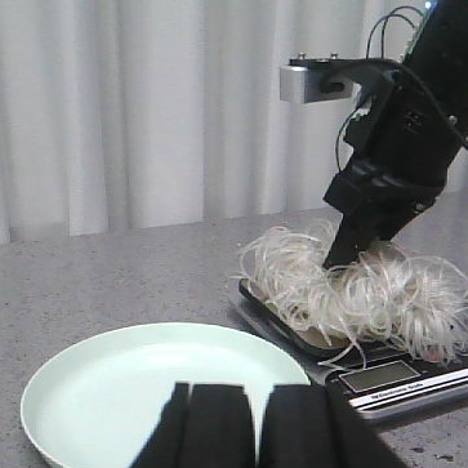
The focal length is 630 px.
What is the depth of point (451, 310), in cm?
44.5
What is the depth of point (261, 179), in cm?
84.9
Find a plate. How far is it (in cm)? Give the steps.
Location: (94, 400)
Endpoints: (29, 439), (283, 350)
Apparent span = √((283 - 29)² + (439 - 350)²) = 269 px
Real span ≈ 18.0 cm
Depth = focal length × real span / apparent span = 630 × 18.0 / 269 = 42.2 cm
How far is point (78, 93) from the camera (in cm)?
68.8
